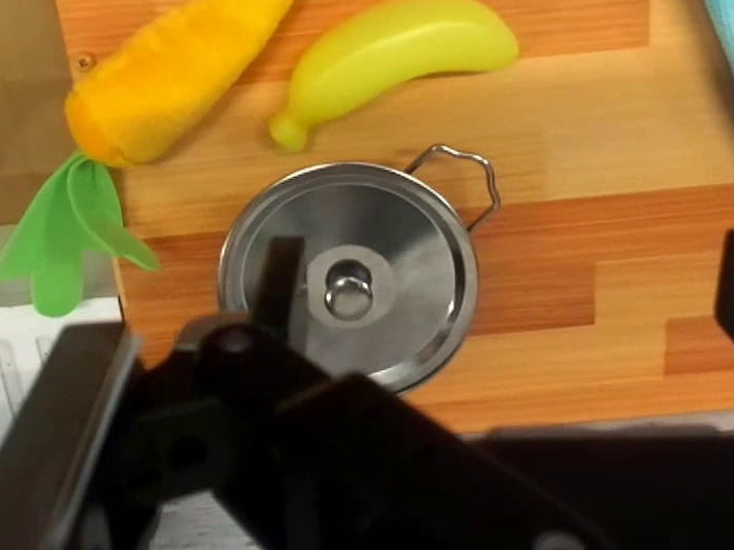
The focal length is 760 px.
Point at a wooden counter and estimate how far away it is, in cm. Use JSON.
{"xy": [628, 130], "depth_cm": 30.6}
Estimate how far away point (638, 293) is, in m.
0.327
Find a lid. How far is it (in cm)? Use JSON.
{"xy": [393, 260], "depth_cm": 30.1}
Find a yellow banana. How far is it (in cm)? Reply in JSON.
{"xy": [398, 51], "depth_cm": 27.3}
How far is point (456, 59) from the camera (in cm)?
27.8
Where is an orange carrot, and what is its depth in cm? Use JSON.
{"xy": [191, 56], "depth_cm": 26.5}
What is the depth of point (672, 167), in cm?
31.0
